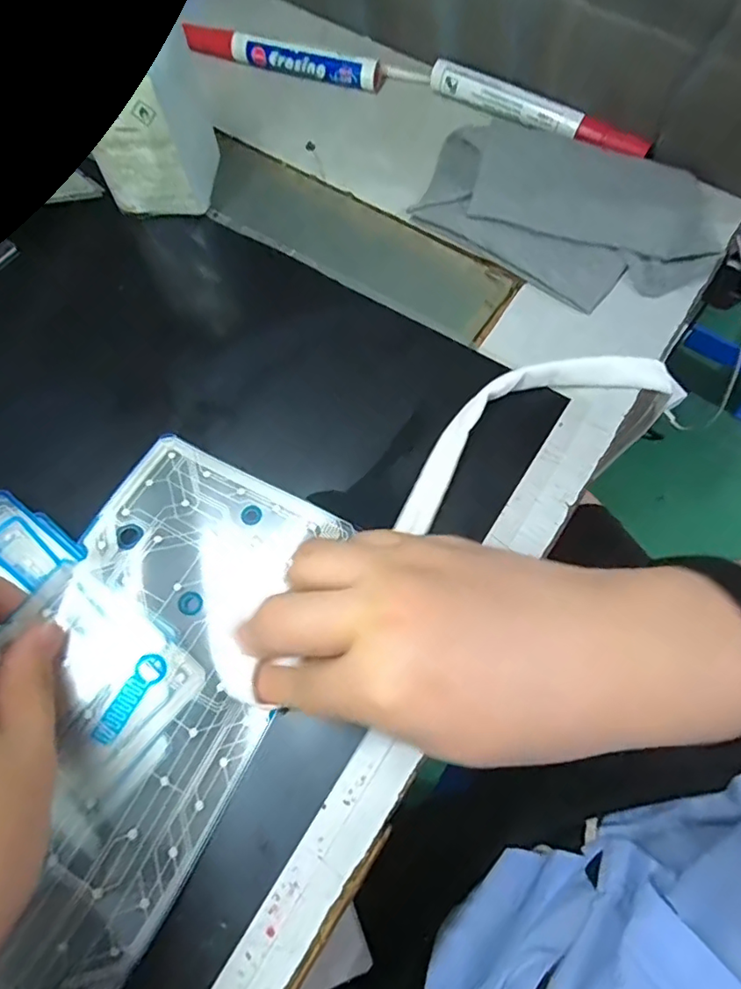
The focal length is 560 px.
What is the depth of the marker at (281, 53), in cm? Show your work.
Opposite edges: (184, 38), (379, 77)
Actual span across the line of sight ≈ 12.6 cm
Apparent span = √((379 − 184)² + (77 − 38)²) = 199 px
Depth = focal length × actual span ÷ apparent span = 560 × 12.6 ÷ 199 = 35.5 cm
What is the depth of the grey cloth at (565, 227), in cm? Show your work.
Opposite edges: (442, 144), (708, 277)
Actual span across the line of sight ≈ 16.5 cm
Apparent span = √((708 − 442)² + (277 − 144)²) = 297 px
Depth = focal length × actual span ÷ apparent span = 560 × 16.5 ÷ 297 = 31.1 cm
